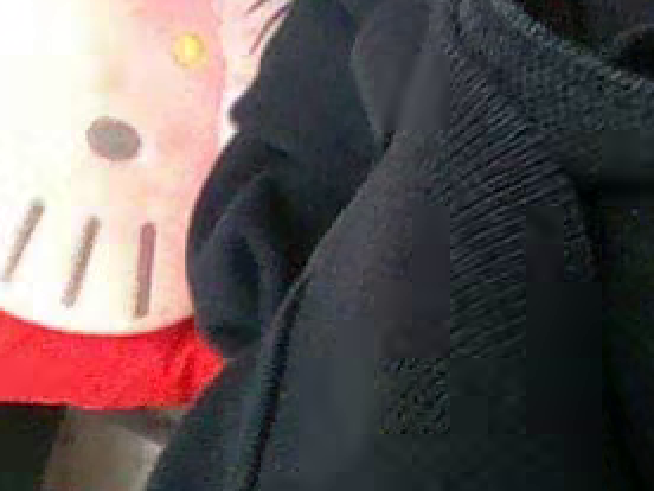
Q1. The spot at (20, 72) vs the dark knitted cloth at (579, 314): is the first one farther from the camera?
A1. yes

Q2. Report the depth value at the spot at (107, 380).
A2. 67.3 cm

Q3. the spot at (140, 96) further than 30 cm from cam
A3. yes

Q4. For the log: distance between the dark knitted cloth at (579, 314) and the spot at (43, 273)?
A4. 55.9 cm

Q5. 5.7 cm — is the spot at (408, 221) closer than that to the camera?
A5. no

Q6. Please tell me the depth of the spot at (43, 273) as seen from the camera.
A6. 60.9 cm

